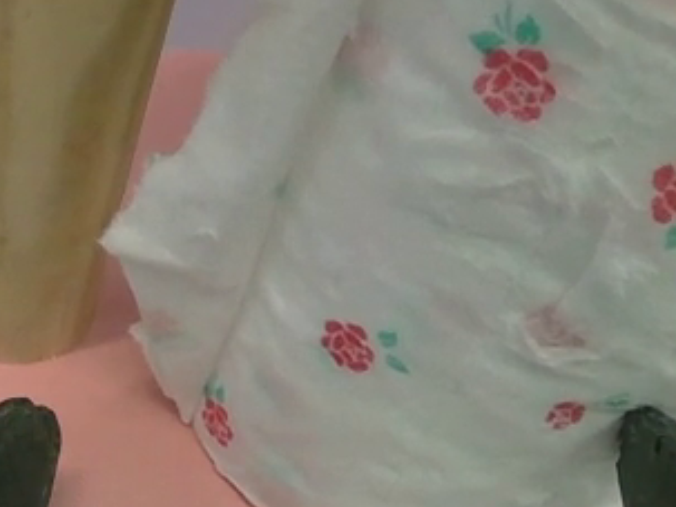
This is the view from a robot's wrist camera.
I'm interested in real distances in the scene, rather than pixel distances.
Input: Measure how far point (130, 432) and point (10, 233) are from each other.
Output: approximately 0.043 meters
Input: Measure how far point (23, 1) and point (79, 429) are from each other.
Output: approximately 0.078 meters
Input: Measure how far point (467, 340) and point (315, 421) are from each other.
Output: approximately 0.034 meters
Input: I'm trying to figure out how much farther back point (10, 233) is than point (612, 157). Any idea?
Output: approximately 0.052 meters
